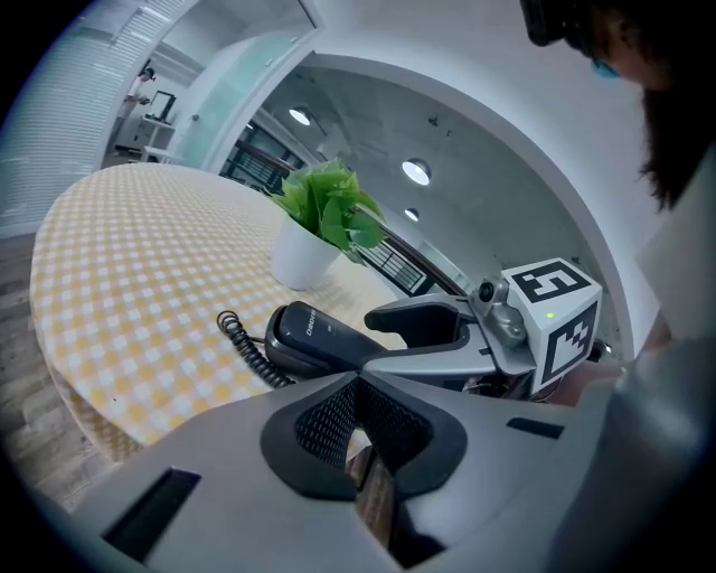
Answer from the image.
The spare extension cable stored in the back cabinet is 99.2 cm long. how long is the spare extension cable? 99.2 cm
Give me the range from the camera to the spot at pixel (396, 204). ~5157 mm
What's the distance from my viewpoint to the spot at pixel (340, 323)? ~157 mm
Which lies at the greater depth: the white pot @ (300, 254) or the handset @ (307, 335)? the white pot
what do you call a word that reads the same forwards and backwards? A palindrome.
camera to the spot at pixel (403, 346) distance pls ~343 mm
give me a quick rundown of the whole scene A wide fisheye view shows a table with a yellow and white checkered cloth, a leafy green plant in a white pot, and a black handset with a coiled cord. Gripper jaws fill the foreground, and a second gripper with a black and white marker cube is on the right. Behind the table are white walls, a frosted glass panel and ceiling lights, with part of a person at the upper right.
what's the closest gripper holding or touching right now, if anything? It looks like something brown is between or just behind its black fingertips, but I can't tell what it is or whether it's gripped.
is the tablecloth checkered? Yes, it's checkered.
